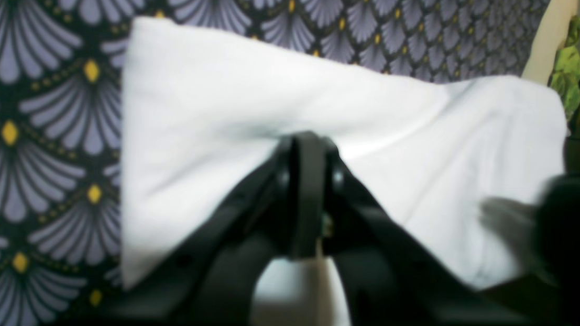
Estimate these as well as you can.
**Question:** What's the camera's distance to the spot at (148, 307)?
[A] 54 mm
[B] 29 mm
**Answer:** [A] 54 mm

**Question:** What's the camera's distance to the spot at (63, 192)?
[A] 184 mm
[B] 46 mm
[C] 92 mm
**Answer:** [C] 92 mm

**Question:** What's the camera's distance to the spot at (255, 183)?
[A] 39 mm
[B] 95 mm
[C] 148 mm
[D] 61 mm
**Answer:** [B] 95 mm

